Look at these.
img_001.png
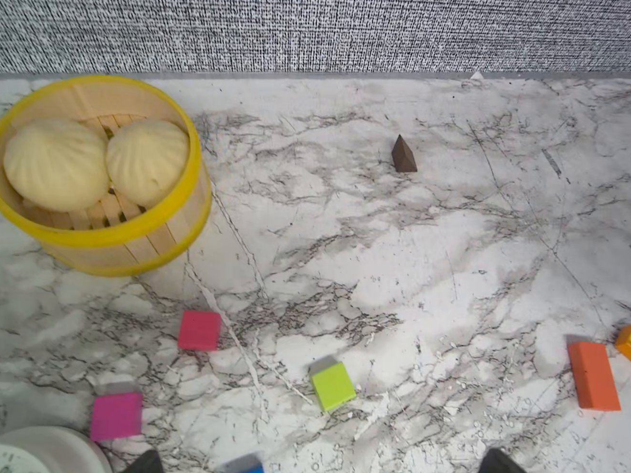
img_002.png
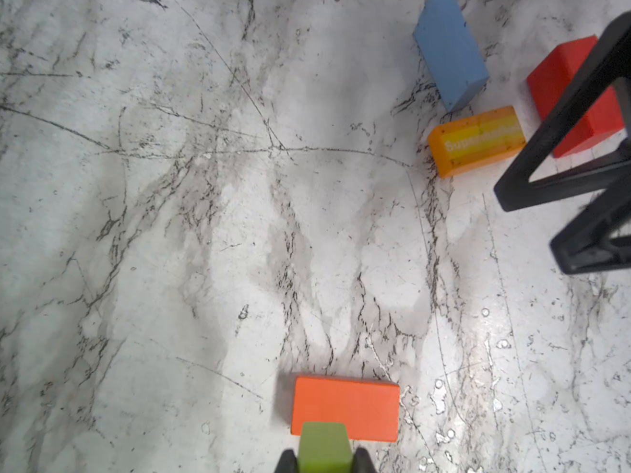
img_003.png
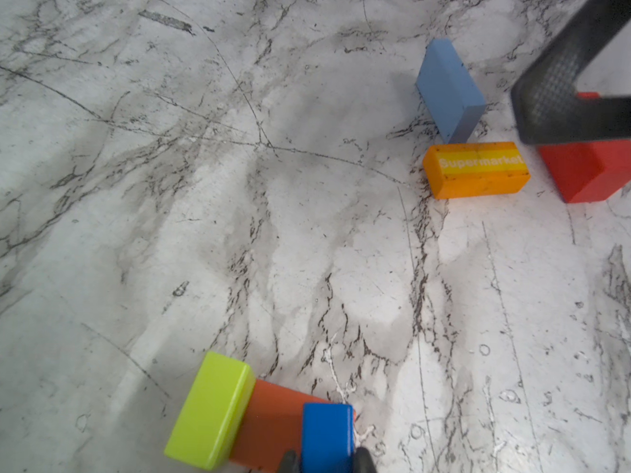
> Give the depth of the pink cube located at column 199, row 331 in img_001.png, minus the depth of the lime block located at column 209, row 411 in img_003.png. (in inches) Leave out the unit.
7.0
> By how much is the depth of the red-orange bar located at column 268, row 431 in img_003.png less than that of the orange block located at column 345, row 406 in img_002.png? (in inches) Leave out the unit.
2.1
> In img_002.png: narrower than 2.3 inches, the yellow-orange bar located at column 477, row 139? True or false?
True.
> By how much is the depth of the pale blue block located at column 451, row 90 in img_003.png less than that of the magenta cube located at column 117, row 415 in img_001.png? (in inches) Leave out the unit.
1.7
